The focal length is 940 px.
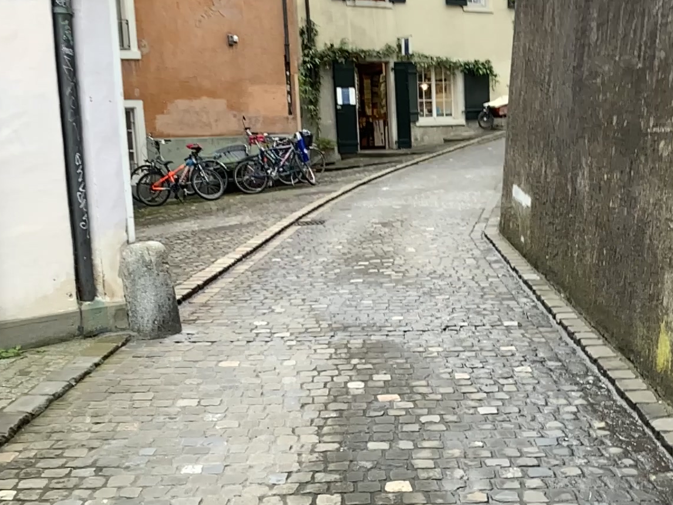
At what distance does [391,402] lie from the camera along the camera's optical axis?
4181 millimetres

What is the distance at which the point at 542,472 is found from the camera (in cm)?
338

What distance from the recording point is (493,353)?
15.8 feet

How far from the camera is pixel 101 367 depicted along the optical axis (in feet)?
15.8

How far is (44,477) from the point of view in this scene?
11.5ft

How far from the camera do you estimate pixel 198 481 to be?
343 centimetres

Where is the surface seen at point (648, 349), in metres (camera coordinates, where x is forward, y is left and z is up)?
(4.24, -1.44, -0.45)

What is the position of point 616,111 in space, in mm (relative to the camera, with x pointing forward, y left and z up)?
(4902, -1482, 746)

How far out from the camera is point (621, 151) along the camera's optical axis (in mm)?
4804

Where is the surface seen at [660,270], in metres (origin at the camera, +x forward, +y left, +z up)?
(4.12, -1.45, -0.08)

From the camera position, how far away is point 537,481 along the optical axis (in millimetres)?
3306

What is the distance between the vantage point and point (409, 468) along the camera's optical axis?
3.47 m
